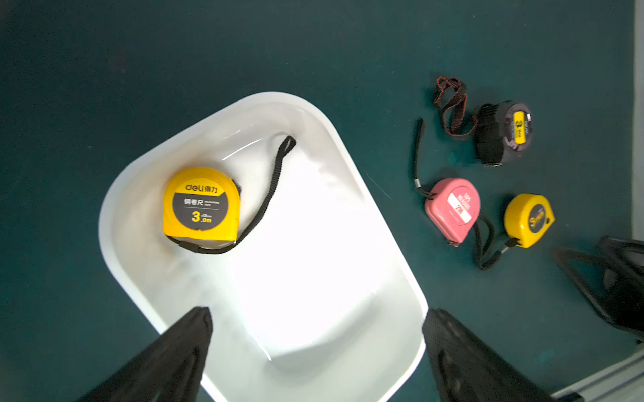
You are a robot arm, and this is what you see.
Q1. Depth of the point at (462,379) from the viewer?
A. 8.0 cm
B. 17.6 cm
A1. A

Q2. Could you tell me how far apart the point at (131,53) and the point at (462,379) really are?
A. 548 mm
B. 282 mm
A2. B

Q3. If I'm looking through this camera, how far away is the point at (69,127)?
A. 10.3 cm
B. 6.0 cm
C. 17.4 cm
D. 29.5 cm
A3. C

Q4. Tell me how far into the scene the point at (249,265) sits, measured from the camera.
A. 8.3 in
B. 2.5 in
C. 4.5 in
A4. A

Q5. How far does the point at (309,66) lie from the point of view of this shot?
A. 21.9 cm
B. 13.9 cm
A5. A

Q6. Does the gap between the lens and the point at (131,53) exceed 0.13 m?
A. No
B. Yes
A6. B

